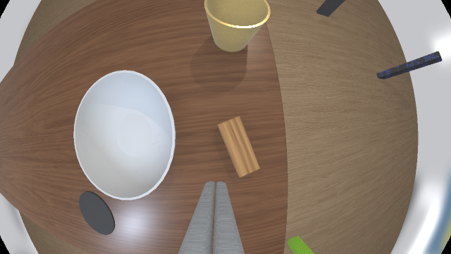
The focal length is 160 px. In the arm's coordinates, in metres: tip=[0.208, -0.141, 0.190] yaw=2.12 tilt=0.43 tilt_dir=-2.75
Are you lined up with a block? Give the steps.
Block: pixel (239, 146)
Spot straight below the gripper: (213, 155)
Gap right in the picture ≈ 0.031 m
Gap up in the picture ≈ 0.015 m
Picture right, in the arm's axes = (cos(yaw), sin(yaw)) = (cos(2.12), sin(2.12)) = (-0.522, 0.853)
Picture up, in the arm's axes = (-sin(yaw), cos(yaw)) = (-0.853, -0.522)
Move = gap right * picture right + gap up * picture up = 0.031 * (-0.522, 0.853) + 0.015 * (-0.853, -0.522) = (-0.029, 0.019) m
Goal = tip + move = (0.208, -0.141) + (-0.029, 0.019) = (0.179, -0.122) m
Distance to move = sqrt((-0.029)^2 + 0.019^2) = 0.035 m
Lined up (within 0.02 m)? 0.035 >= 0.02, so no
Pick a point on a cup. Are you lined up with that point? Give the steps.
Cup: pixel (237, 17)
Spot straight below the gripper: (213, 155)
Gap right in the picture ≈ 0.035 m
Gap up in the picture ≈ 0.216 m
Picture right, in the arm's axes = (cos(yaw), sin(yaw)) = (cos(2.12), sin(2.12)) = (-0.522, 0.853)
Picture up, in the arm's axes = (-sin(yaw), cos(yaw)) = (-0.853, -0.522)
Move = gap right * picture right + gap up * picture up = 0.035 * (-0.522, 0.853) + 0.216 * (-0.853, -0.522) = (-0.203, -0.083) m
Goal = tip + move = (0.208, -0.141) + (-0.203, -0.083) = (0.005, -0.224) m
Distance to move = sqrt((-0.203)^2 + (-0.083)^2) = 0.219 m
Lined up (within 0.02 m)? 0.219 >= 0.02, so no
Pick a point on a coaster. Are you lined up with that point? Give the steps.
Coaster: pixel (96, 213)
Spot straight below the gripper: (213, 155)
Gap right in the picture ≈ -0.228 m
Gap up in the picture ≈ -0.124 m
Picture right, in the arm's axes = (cos(yaw), sin(yaw)) = (cos(2.12), sin(2.12)) = (-0.522, 0.853)
Picture up, in the arm's axes = (-sin(yaw), cos(yaw)) = (-0.853, -0.522)
Move = gap right * picture right + gap up * picture up = -0.228 * (-0.522, 0.853) + (-0.124) * (-0.853, -0.522) = (0.225, -0.130) m
Goal = tip + move = (0.208, -0.141) + (0.225, -0.130) = (0.433, -0.271) m
Distance to move = sqrt(0.225^2 + (-0.130)^2) = 0.260 m
Lined up (within 0.02 m)? 0.260 >= 0.02, so no
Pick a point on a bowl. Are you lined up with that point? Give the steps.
Bowl: pixel (125, 135)
Spot straight below the gripper: (213, 155)
Gap right in the picture ≈ -0.138 m
Gap up in the picture ≈ 0.028 m
Picture right, in the arm's axes = (cos(yaw), sin(yaw)) = (cos(2.12), sin(2.12)) = (-0.522, 0.853)
Picture up, in the arm's axes = (-sin(yaw), cos(yaw)) = (-0.853, -0.522)
Move = gap right * picture right + gap up * picture up = -0.138 * (-0.522, 0.853) + 0.028 * (-0.853, -0.522) = (0.048, -0.132) m
Goal = tip + move = (0.208, -0.141) + (0.048, -0.132) = (0.256, -0.273) m
Distance to move = sqrt(0.048^2 + (-0.132)^2) = 0.140 m
Lined up (within 0.02 m)? 0.140 >= 0.02, so no
